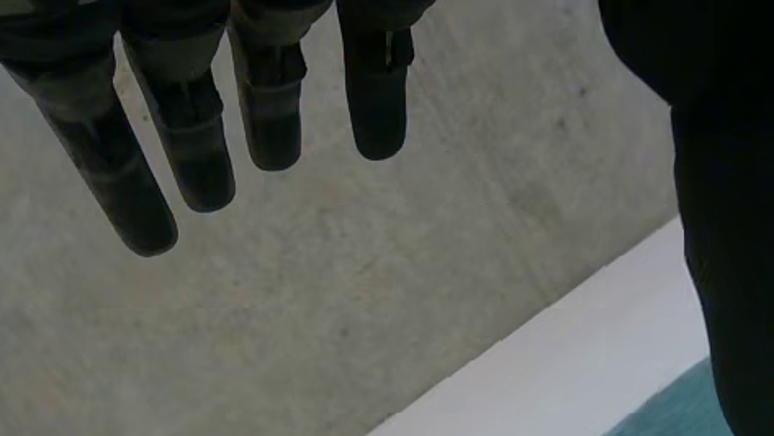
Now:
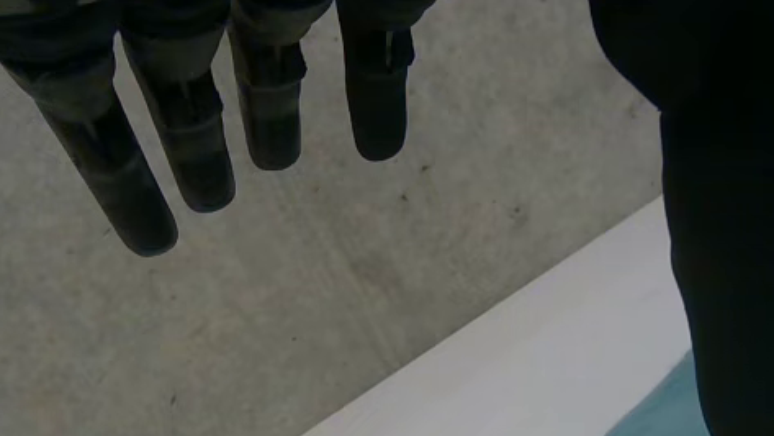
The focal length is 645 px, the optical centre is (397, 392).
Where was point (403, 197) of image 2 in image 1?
[560, 124]
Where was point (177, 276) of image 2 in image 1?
[345, 214]
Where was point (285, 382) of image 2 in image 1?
[447, 315]
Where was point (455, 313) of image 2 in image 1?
[613, 241]
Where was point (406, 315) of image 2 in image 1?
[564, 245]
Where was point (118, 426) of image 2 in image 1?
[296, 360]
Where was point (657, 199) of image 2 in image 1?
out of view
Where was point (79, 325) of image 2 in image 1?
[260, 265]
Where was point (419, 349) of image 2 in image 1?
[577, 279]
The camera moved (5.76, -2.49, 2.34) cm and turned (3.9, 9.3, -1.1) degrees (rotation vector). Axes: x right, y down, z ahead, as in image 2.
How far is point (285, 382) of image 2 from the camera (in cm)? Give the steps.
Same point in image 1: (447, 315)
Lens distortion: small
With the camera's turn undone = (447, 315) rotated by (-3.9, -9.3, 1.1) degrees = (343, 359)
Parallax in x = 343 − 285 = 58 px
Pixels from centre = 343 − 397 = -54 px
Depth = (focal length × move right − pixels from centre × move ahead) ÷ parallax = (645 × 5.76 − (-54) × 2.34) ÷ 58 = (3715.2 − (-126.36)) ÷ 58 = 3841.56 ÷ 58 = 66.2 cm
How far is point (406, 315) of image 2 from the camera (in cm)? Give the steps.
Same point in image 1: (564, 245)
Lens distortion: small
With the camera's turn undone = (564, 245) rotated by (-3.9, -9.3, 1.1) degrees = (457, 296)
Parallax in x = 457 − 406 = 51 px
Pixels from centre = 457 − 397 = 60 px
Depth = (focal length × move right − pixels from centre × move ahead) ÷ parallax = (645 × 5.76 − 60 × 2.34) ÷ 51 = (3715.2 − 140.4) ÷ 51 = 3574.8 ÷ 51 = 70.1 cm
